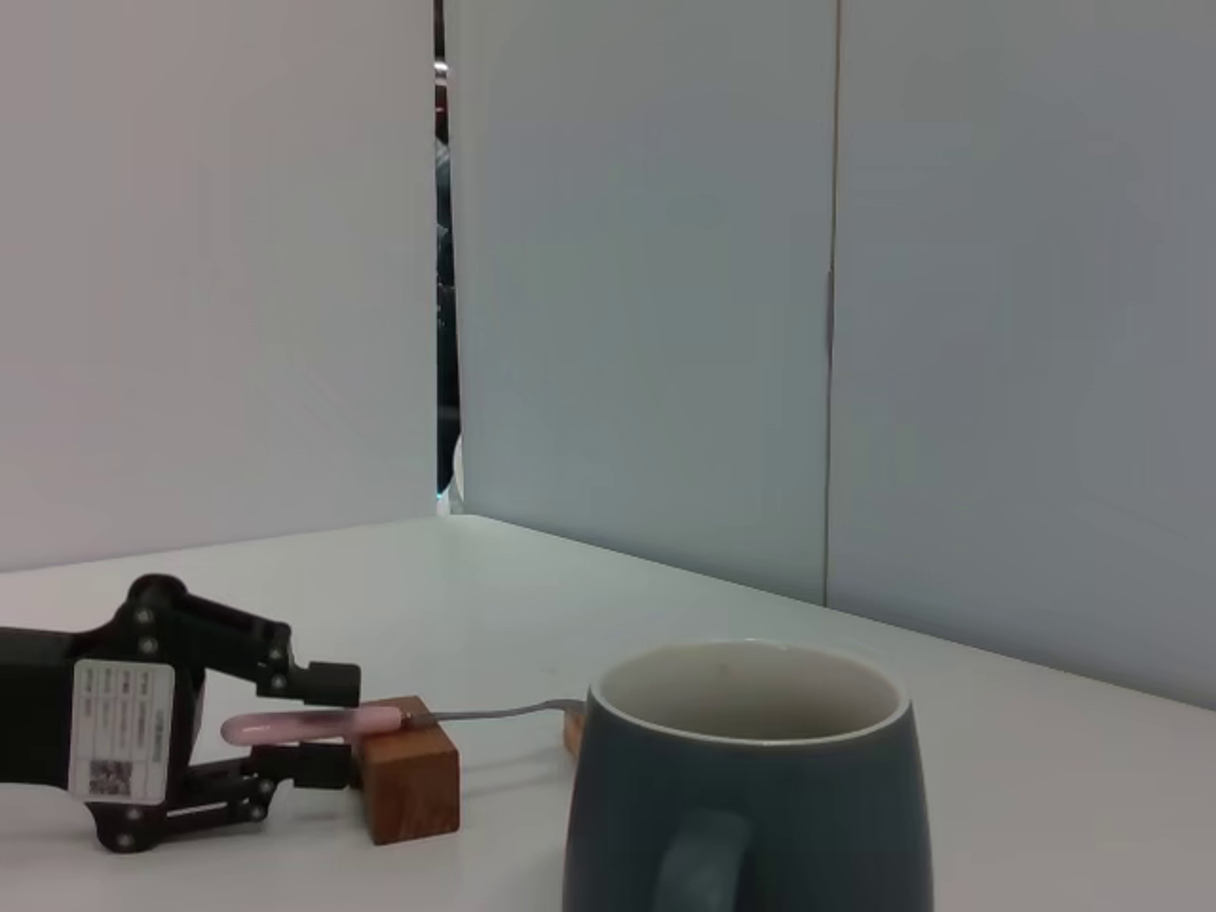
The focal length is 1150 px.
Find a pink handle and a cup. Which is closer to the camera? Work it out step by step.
Pink handle: pixel (369, 721), depth: about 42.0 cm
Cup: pixel (749, 778), depth: about 25.6 cm
Depths: 25.6 < 42.0
Closer: cup
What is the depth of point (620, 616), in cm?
68.7
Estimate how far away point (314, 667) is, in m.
0.415
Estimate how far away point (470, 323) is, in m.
0.998
